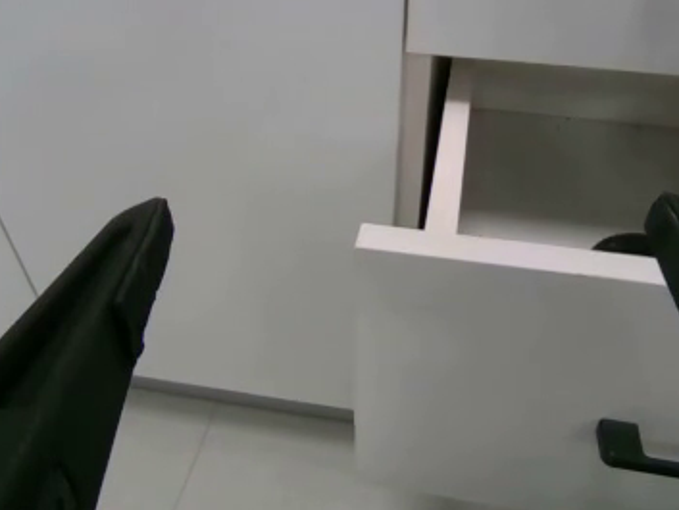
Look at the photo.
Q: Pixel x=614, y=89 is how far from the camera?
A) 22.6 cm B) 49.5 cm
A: B
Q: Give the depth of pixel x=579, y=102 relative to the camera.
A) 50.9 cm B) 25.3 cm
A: A
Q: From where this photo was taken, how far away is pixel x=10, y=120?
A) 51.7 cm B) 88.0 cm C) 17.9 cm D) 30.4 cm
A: A
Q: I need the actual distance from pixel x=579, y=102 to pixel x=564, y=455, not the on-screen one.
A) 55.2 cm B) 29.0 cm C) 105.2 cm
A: B
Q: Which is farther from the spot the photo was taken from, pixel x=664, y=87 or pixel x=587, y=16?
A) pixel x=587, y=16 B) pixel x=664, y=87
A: B
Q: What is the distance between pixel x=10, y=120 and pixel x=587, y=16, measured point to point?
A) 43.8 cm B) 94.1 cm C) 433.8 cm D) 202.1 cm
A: A
